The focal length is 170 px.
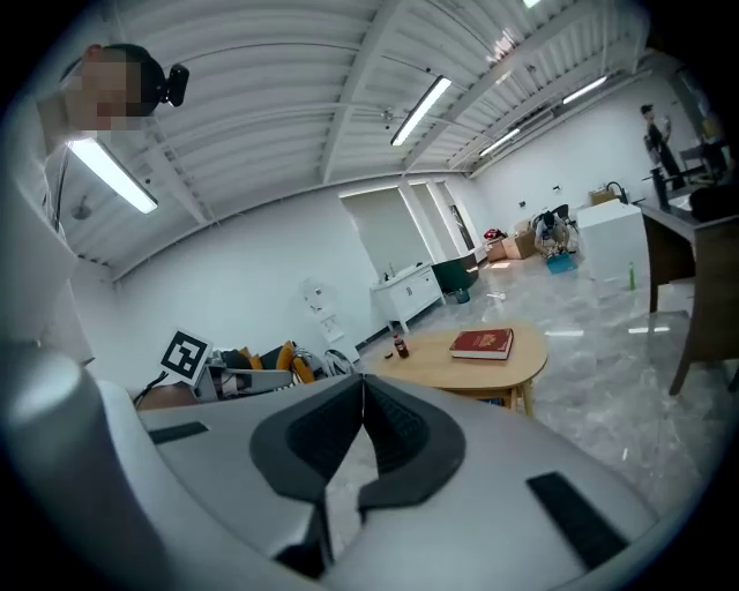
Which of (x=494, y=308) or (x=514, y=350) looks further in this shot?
(x=494, y=308)

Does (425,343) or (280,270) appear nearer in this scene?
(425,343)

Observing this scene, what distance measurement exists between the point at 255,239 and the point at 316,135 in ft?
5.535

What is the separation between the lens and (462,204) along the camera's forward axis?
4303 millimetres

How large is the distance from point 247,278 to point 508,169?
6.629 meters

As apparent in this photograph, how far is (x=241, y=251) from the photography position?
220.3 centimetres

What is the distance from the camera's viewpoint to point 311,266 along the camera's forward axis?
8.420 feet

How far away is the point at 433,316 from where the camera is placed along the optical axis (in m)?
2.598

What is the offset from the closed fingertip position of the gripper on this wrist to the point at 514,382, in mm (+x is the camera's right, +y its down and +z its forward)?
(532, 271, 363)

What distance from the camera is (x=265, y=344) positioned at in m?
2.201

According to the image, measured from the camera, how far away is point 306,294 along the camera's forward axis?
88.62 inches

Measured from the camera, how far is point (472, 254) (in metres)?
3.314

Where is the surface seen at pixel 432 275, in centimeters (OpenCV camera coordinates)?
(110.5, -28.1, 283.4)

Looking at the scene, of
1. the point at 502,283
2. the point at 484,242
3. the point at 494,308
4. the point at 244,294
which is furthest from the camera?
the point at 484,242

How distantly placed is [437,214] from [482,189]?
2339 millimetres

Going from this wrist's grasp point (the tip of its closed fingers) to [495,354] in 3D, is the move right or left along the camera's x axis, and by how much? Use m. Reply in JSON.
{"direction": "right", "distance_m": 0.556}

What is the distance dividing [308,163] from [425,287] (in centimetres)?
267.6

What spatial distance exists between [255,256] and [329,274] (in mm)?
1139

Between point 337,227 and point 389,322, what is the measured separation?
1.818m

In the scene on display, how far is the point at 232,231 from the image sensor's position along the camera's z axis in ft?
7.102

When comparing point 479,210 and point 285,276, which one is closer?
point 285,276

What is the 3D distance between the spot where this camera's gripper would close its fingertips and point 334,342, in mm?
2249

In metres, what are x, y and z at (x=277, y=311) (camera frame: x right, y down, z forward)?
(-1.272, 0.274, 2.319)

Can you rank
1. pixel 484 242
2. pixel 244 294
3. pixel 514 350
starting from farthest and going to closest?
pixel 484 242, pixel 244 294, pixel 514 350

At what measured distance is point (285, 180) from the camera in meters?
2.347

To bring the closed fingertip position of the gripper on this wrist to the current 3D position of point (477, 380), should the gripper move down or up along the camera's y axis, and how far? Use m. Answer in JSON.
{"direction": "down", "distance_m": 0.301}

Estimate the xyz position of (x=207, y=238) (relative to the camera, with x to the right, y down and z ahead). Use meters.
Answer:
(-2.387, -0.801, 2.003)
